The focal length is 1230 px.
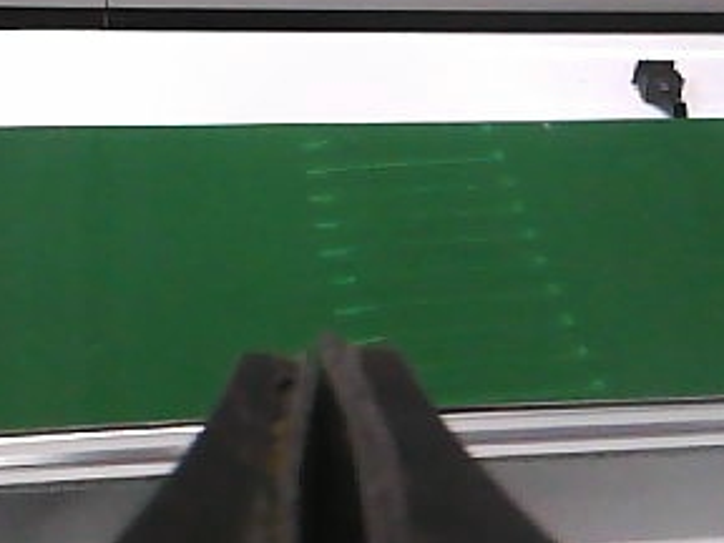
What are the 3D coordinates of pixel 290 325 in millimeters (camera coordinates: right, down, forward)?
(-23, 17, 405)

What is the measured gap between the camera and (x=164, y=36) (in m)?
0.649

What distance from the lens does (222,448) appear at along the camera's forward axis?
98mm

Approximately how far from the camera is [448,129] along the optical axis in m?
0.493

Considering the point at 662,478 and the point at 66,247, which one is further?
the point at 662,478

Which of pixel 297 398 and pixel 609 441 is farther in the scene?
pixel 609 441

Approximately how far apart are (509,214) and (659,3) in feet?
0.962

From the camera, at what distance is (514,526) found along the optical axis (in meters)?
0.087

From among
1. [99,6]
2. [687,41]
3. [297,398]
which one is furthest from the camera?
[687,41]

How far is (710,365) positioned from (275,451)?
0.336 metres

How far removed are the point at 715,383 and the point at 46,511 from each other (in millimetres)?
226

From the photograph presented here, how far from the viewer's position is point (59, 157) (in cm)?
45.5

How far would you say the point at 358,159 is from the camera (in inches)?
18.61

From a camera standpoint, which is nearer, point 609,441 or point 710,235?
point 609,441

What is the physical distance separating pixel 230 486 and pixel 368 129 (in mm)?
402

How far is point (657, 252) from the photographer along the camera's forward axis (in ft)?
1.481

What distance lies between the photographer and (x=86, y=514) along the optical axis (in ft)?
1.410

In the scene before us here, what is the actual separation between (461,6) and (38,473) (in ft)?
1.312

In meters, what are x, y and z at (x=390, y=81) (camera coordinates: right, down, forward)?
(0.015, -0.099, 0.639)

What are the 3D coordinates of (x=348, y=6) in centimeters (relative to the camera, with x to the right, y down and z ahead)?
(-0.7, -14.6, 66.9)

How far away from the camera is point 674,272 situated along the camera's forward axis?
17.50 inches

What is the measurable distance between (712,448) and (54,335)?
0.217 meters

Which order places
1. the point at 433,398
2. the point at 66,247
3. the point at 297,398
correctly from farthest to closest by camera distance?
the point at 66,247
the point at 433,398
the point at 297,398
